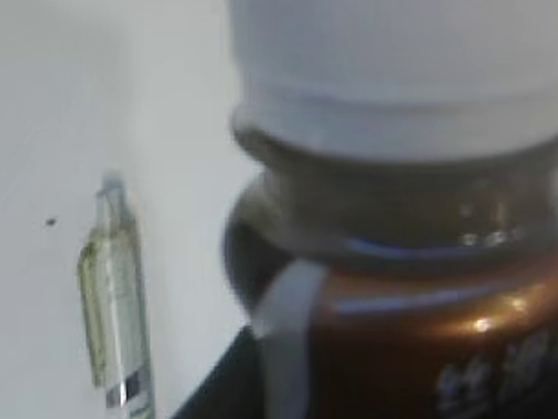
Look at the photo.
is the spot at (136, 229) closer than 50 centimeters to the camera Yes
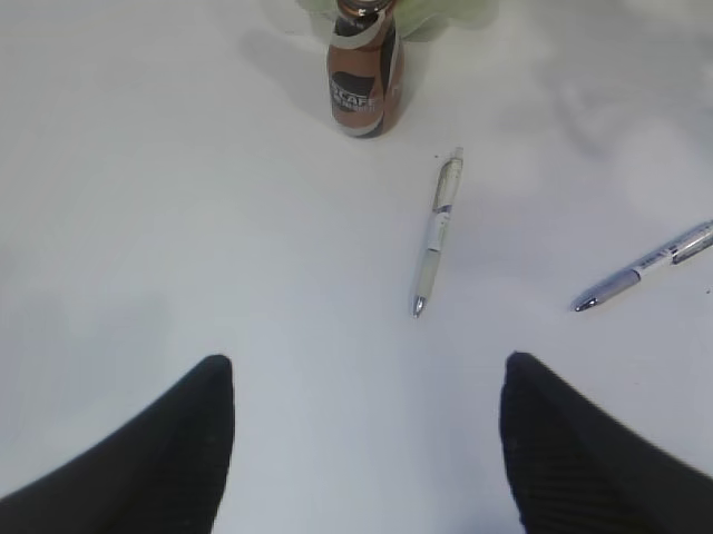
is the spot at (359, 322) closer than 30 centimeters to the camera No
